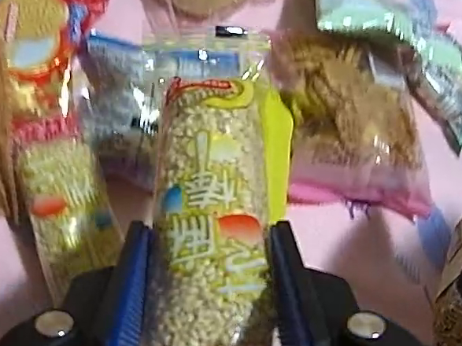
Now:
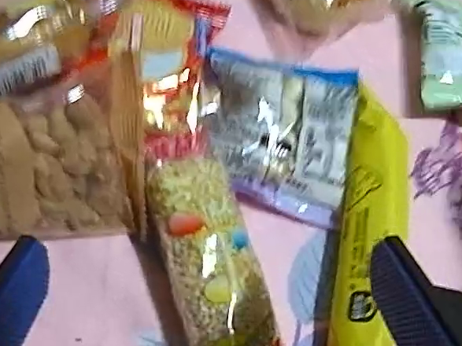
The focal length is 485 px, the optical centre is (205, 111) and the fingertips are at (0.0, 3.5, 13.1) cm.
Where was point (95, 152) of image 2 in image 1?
out of view
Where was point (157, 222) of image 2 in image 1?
[26, 204]
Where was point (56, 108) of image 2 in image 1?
out of view
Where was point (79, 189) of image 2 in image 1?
out of view
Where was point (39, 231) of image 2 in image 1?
out of view
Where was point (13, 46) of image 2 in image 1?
out of view
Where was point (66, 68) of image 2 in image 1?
out of view
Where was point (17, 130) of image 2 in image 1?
out of view
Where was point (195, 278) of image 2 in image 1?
[58, 257]
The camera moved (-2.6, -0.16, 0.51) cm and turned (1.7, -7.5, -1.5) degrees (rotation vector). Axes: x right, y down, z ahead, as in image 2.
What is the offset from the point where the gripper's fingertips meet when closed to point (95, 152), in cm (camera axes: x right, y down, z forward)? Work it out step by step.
Same point in image 1: out of view, so can't triangulate
Depth by eye ≈ 16.0 cm
Right of the camera = (x − centre x) × depth / focal length = (95 − 205) × 16.0 / 485 = -3.6 cm
Down from the camera = (y − centre y) × depth / focal length = (152 − 111) × 16.0 / 485 = 1.4 cm
Offset = (right, down, depth) − fingertips = (-3.6, 1.4, 16.0) − (0.0, 3.5, 13.1) = (-3.6, -2.1, 2.9) cm
Would the fingertips close on that exact spot? no
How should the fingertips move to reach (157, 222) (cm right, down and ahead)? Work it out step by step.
Same point in image 1: (26, 204)
Lens distortion: too large to triangulate
Depth by eye ≈ 16.1 cm
Right of the camera ≈ -1.7 cm
Down from the camera ≈ 3.8 cm
Offset = (right, down, depth) − fingertips = (-1.7, 3.8, 16.1) − (0.0, 3.5, 13.1) = (-1.7, 0.3, 3.0) cm
Would the fingertips close on that exact spot? no
